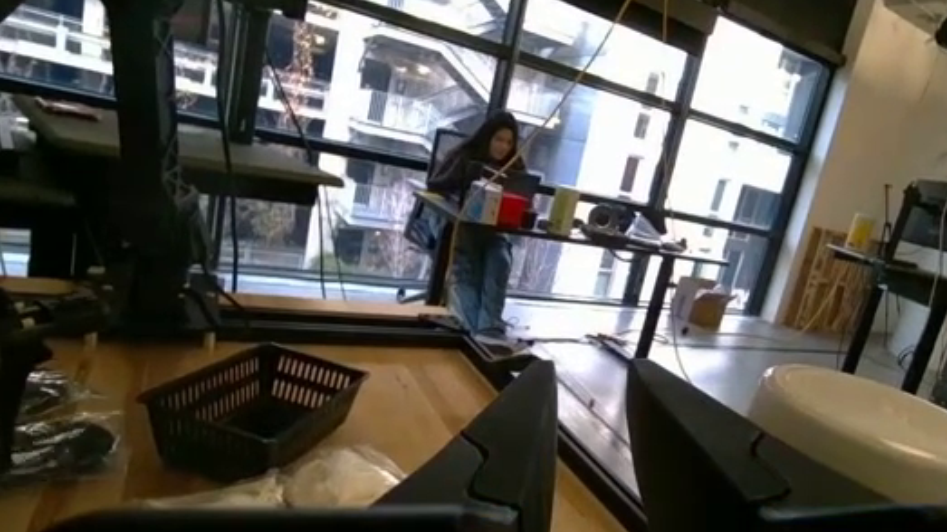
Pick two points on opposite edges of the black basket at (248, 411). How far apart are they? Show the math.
Physical size ≈ 16.8 cm
Edge pixels: (158, 451), (355, 370)
Apparent size = √((355 - 158)² + (451 - 370)²) = 213 px
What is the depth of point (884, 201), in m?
4.869
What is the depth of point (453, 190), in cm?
272.2
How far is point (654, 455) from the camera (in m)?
0.087
